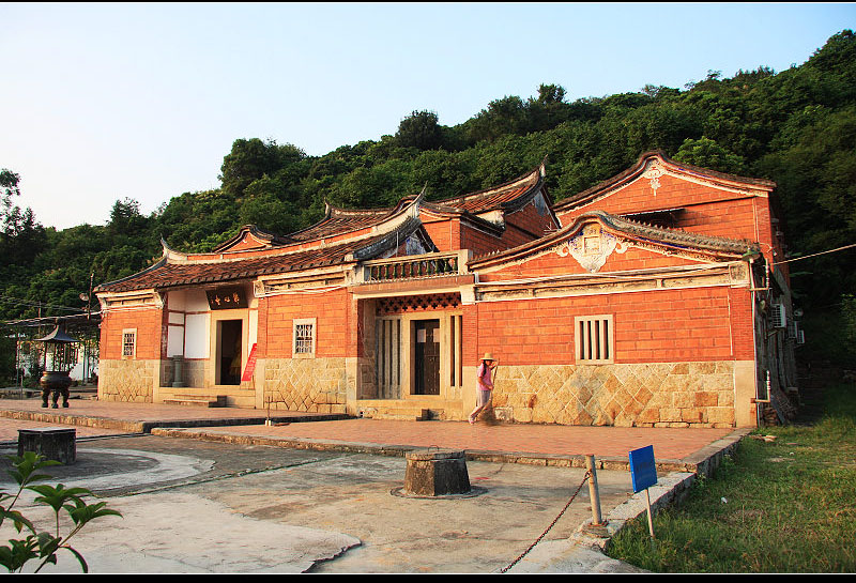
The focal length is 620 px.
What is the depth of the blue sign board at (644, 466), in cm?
430.5
